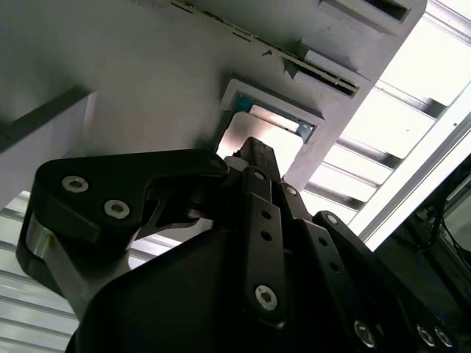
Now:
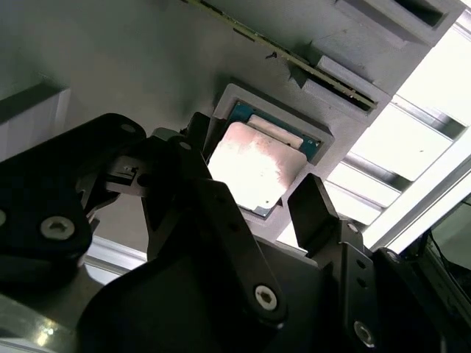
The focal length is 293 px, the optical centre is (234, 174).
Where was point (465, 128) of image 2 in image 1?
[446, 107]
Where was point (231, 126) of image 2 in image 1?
[235, 115]
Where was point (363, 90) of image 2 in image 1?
[346, 77]
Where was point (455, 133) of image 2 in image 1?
[437, 112]
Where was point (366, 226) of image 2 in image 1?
[363, 204]
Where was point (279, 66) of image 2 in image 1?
[274, 62]
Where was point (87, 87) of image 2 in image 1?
[111, 90]
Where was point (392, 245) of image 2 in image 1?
[388, 223]
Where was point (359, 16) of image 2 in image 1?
[340, 15]
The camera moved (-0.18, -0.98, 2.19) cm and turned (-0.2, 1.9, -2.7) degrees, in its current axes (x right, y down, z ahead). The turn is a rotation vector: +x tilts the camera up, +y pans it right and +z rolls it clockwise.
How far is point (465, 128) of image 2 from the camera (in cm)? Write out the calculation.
Match in image 1: (446, 107)
Lens distortion: small
Without the rotation = (446, 107) rotated by (0.2, -1.9, 2.7) degrees = (435, 117)
Disparity in x = 435 − 465 = -30 px
Pixels from centre = 435 − 234 = 201 px
Depth = (focal length × move right − pixels from centre × move ahead) ÷ disparity = (293 × (-0.18) − 201 × 2.19) ÷ (-30) = (-52.74 − 440.19) ÷ (-30) = -492.93 ÷ (-30) = 16.4 cm
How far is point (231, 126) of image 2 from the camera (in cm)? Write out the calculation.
Match in image 1: (235, 115)
Lens distortion: small
Without the rotation = (235, 115) rotated by (0.2, -1.9, 2.7) degrees = (228, 114)
Disparity in y = 114 − 126 = -12 px
Pixels from centre = 114 − 174 = -60 px
Depth = (focal length × move down − pixels from centre × move ahead) ÷ disparity = (293 × (-0.98) − (-60) × 2.19) ÷ (-12) = (-287.14 − (-131.4)) ÷ (-12) = -155.74 ÷ (-12) = 13.0 cm
